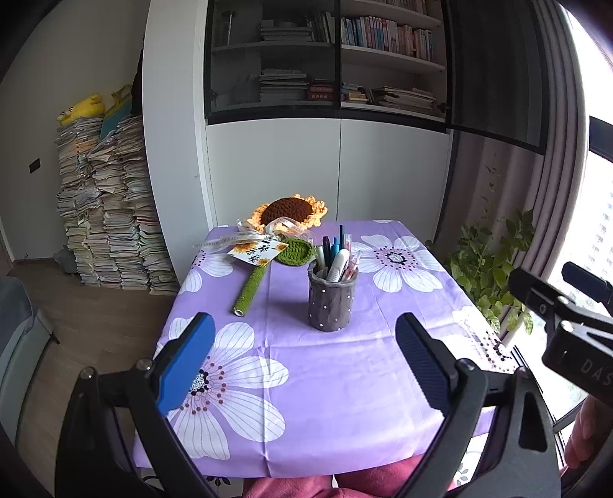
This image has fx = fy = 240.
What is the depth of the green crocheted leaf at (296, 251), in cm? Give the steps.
True span: about 6.5 cm
Endpoints: (292, 266), (300, 239)
Span in the image = sqrt((300 - 292)^2 + (266 - 239)^2) = 28 px
Depth = focal length * true span / span in the image = 240 * 6.5 / 28 = 55.7 cm
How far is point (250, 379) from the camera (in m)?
0.28
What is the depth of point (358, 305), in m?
0.40
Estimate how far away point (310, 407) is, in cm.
24.3
